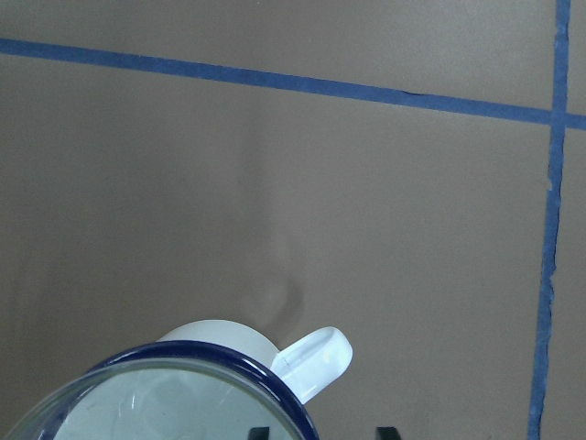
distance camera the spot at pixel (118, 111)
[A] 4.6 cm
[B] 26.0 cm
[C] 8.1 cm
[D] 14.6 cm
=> B
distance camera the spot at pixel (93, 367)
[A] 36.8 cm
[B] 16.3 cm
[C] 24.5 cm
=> C
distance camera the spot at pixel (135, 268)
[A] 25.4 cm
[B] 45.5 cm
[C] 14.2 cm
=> A
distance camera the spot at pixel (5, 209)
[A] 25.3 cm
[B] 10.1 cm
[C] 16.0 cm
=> A
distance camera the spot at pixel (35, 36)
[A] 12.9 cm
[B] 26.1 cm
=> B
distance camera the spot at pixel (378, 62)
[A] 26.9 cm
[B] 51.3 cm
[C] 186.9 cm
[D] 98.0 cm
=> A
